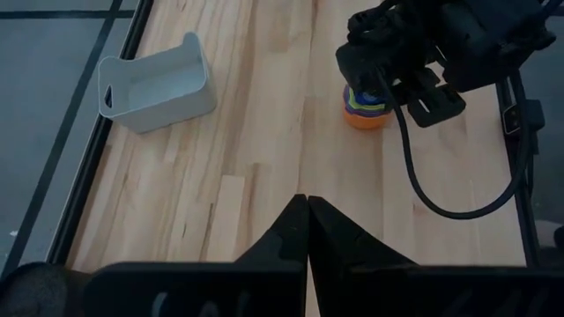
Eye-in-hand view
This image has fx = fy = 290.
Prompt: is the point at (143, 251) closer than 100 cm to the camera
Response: yes

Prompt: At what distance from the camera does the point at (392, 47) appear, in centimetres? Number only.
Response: 30.0

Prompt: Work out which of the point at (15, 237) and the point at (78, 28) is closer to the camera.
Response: point at (15, 237)

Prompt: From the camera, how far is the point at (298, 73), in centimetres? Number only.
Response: 55.9

